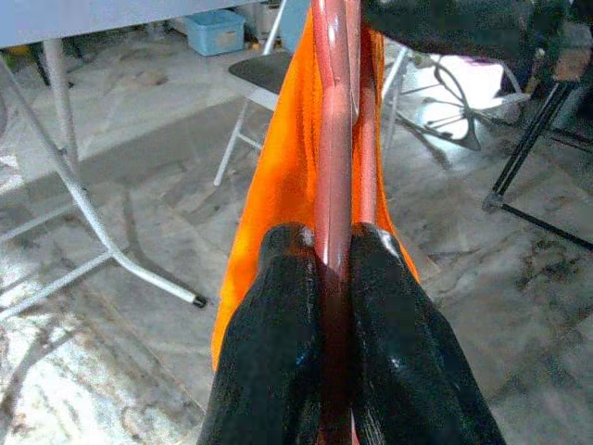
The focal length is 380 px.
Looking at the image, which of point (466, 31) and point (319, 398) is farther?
point (466, 31)

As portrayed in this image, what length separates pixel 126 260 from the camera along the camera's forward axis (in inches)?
33.83

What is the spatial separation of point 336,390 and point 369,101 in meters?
0.101

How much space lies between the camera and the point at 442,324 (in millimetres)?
65

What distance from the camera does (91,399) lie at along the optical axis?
2.471 ft

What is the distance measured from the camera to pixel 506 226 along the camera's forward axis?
1.260m

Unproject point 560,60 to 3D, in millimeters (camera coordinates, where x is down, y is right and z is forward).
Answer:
(-68, 109, 157)

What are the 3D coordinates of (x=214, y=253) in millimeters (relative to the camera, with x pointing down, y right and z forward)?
(86, -238, 1036)

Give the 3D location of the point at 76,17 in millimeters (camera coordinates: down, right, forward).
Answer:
(-181, -198, 329)

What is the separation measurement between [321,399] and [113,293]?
3.221 ft

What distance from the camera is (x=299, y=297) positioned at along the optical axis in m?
0.065

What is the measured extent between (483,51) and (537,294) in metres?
1.122

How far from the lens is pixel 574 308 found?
1042 millimetres

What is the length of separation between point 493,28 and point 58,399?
927 mm

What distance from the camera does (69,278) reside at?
30.79 inches

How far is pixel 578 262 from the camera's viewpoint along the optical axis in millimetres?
1176

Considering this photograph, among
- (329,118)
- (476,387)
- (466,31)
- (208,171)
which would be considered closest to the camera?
(476,387)

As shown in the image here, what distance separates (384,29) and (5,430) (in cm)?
93.2

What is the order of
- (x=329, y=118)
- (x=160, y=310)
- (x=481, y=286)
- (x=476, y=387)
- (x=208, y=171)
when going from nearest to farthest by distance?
(x=476, y=387)
(x=329, y=118)
(x=160, y=310)
(x=481, y=286)
(x=208, y=171)

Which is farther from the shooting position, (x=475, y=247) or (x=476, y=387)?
(x=475, y=247)

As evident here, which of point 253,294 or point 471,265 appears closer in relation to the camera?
point 253,294

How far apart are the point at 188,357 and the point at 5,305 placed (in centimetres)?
45.7

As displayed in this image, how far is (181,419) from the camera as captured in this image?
2.443ft
